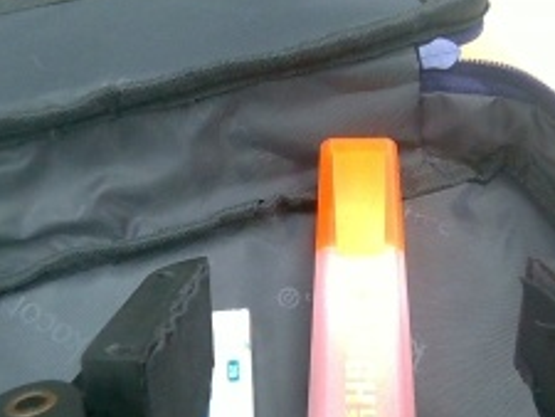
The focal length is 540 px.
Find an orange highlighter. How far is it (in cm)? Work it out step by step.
Pixel: (361, 376)
Edges: (312, 349), (410, 349)
Size in the image = 410 - 312 = 98 px
True size ~ 2.4 cm
Distance = focal length * true size / size in the image = 540 * 2.4 / 98 = 13.2 cm
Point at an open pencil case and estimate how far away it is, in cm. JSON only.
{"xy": [166, 127], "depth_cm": 15.9}
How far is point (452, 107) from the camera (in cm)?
17.0
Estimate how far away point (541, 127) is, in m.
0.160
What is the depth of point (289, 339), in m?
0.148
